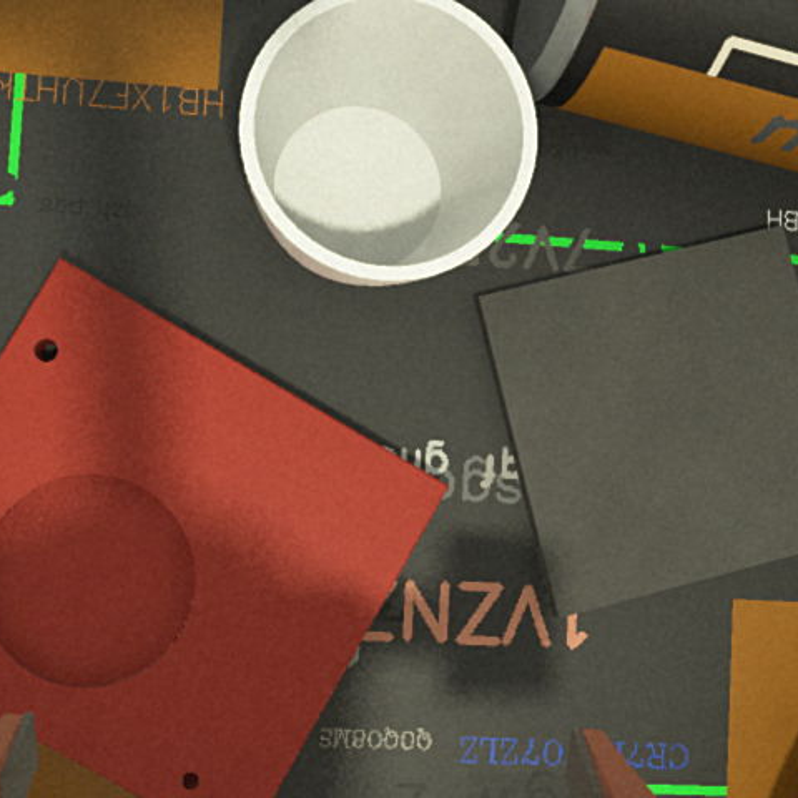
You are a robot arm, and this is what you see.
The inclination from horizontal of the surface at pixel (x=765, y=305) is 0 degrees.
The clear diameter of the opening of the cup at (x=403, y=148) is 56 millimeters.
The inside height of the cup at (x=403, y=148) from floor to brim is 47 millimeters.
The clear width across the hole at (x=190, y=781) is 4 millimeters.
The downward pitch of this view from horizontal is 79 degrees.
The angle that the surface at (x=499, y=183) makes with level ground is 84 degrees.
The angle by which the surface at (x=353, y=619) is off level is 0 degrees.
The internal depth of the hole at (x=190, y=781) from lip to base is 5 millimeters.
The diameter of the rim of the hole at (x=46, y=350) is 6 millimeters.
